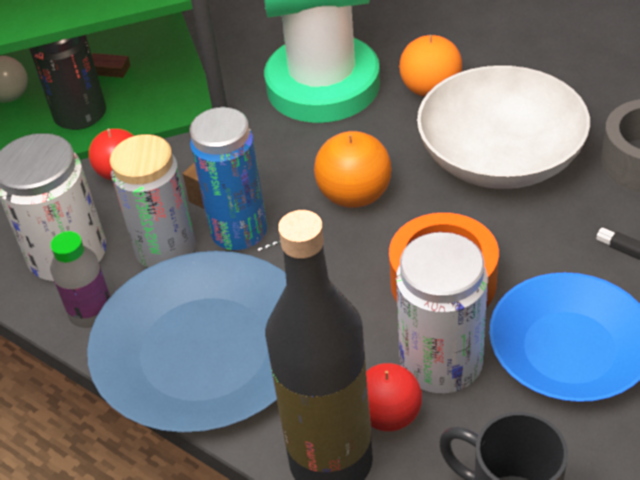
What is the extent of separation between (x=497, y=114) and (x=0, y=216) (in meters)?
0.58

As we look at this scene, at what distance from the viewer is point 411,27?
1.39m

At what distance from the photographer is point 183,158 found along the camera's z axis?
1250 mm

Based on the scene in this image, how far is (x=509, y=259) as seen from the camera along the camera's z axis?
3.612 feet

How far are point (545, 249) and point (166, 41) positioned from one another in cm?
59.0

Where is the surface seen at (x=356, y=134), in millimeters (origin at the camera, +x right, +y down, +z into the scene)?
(39, -113, 1141)

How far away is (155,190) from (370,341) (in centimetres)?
25.8

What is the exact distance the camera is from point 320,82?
1263mm

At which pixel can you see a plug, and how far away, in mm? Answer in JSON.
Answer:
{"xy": [620, 242], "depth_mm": 1086}

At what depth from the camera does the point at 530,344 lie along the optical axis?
101.9cm

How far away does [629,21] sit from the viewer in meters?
1.36

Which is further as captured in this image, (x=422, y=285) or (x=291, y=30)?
(x=291, y=30)

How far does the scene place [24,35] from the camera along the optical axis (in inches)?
44.69

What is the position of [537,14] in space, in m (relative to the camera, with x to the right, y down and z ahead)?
(0.285, -0.296, 1.391)

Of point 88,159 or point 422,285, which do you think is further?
point 88,159

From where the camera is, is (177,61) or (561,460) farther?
(177,61)

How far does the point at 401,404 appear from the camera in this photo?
0.93m

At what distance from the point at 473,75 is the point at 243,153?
335 mm
